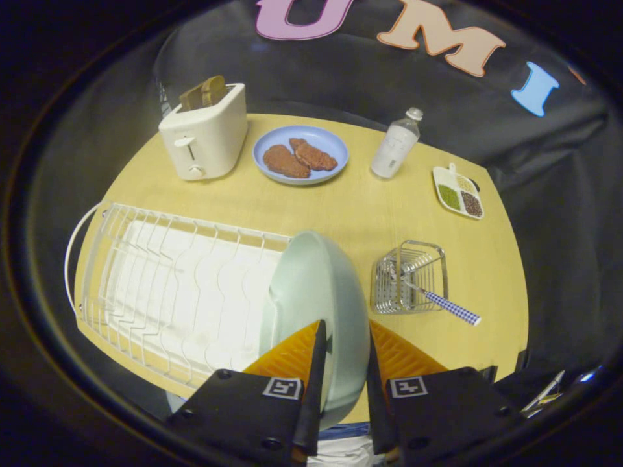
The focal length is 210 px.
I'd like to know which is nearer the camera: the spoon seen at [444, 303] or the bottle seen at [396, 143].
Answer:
spoon
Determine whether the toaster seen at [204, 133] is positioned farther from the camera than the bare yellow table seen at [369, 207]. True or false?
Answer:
False
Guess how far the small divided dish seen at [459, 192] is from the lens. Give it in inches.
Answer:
17.1
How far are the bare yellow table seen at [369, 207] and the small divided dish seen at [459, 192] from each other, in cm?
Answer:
26.7
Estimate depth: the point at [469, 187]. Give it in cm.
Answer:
45.2
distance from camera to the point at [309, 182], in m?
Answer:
0.382
